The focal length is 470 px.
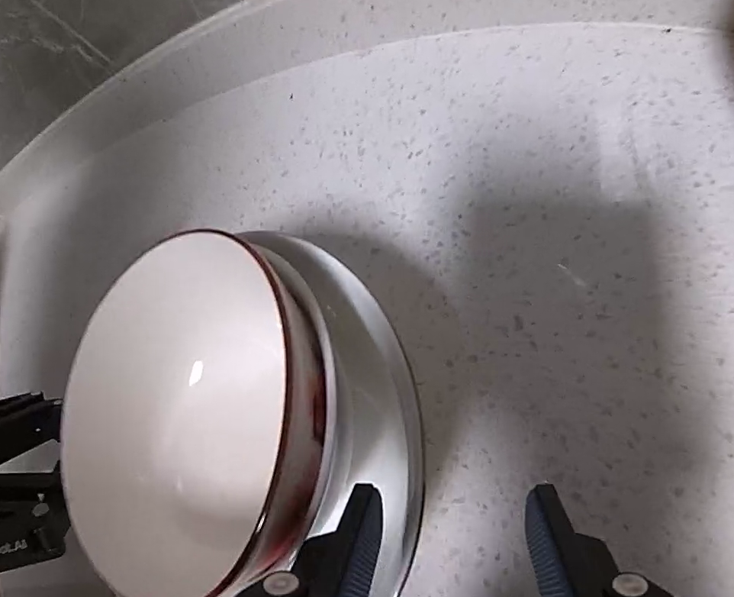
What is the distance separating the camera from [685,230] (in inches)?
6.05

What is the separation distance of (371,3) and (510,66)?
9.1 cm

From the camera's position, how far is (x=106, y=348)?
6.98 inches

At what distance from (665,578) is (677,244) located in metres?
0.127

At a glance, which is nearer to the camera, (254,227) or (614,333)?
(614,333)

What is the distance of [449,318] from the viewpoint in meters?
0.185

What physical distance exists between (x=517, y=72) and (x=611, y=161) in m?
0.076

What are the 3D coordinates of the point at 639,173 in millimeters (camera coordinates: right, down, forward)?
(112, -58, 170)

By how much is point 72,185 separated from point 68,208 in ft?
0.120

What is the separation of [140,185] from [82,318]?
113mm

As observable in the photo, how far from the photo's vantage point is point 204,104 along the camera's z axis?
339mm

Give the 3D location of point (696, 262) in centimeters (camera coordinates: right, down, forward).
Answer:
(12.4, -1.9, 14.8)

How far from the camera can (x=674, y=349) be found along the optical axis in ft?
0.465

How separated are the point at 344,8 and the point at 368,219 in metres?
0.142

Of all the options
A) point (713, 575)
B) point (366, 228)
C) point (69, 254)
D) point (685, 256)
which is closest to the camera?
point (713, 575)

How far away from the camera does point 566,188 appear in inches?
7.19

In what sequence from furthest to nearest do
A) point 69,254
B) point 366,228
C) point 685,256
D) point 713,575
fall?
point 69,254 → point 366,228 → point 685,256 → point 713,575

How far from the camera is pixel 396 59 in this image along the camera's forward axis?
25.9cm

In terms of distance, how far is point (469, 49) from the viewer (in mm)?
237

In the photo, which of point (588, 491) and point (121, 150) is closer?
point (588, 491)

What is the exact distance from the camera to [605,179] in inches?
6.95

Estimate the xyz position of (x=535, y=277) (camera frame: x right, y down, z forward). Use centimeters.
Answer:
(6.5, -0.9, 17.5)

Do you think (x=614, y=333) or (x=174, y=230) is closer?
(x=614, y=333)
